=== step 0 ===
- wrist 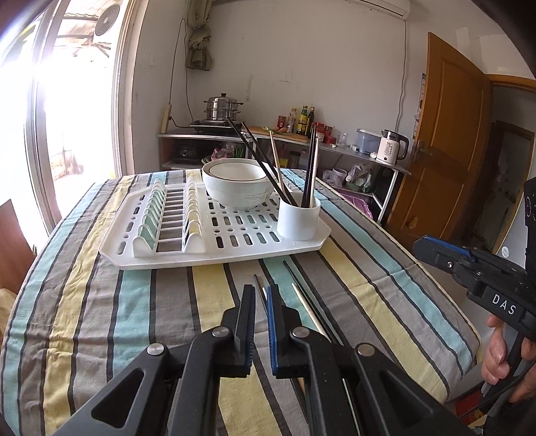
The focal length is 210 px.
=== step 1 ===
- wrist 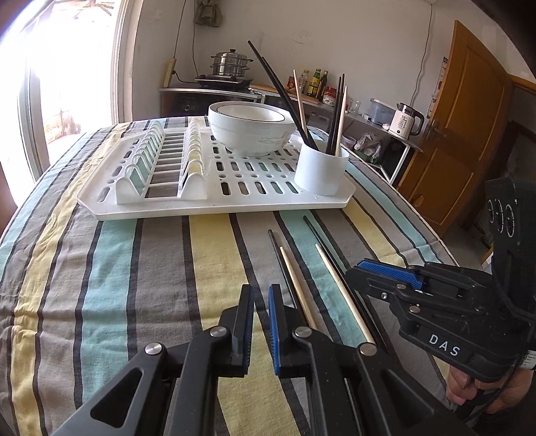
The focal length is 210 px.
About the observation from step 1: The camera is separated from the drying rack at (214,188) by 9.9 inches.
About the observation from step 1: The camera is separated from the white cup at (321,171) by 10.4 inches.
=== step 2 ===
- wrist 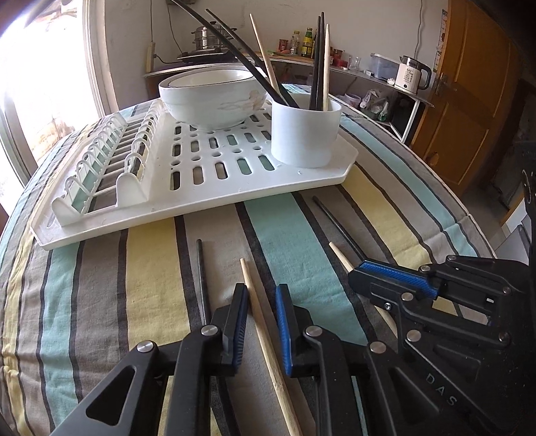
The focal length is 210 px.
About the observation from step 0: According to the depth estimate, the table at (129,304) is 7.7 inches from the camera.
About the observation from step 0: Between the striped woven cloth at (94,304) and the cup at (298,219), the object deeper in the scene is the cup.
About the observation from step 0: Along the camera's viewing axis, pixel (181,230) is 13.2 inches out.
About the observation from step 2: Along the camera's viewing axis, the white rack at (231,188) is 6.9 inches out.
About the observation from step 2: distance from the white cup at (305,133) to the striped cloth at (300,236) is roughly 3.6 inches
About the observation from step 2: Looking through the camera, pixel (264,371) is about 3.7 inches away.
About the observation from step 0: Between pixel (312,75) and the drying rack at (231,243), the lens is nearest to the drying rack at (231,243).
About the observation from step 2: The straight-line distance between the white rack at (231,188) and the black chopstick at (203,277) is 3.1 inches.
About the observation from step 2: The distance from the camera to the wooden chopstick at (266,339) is 4.2 inches.
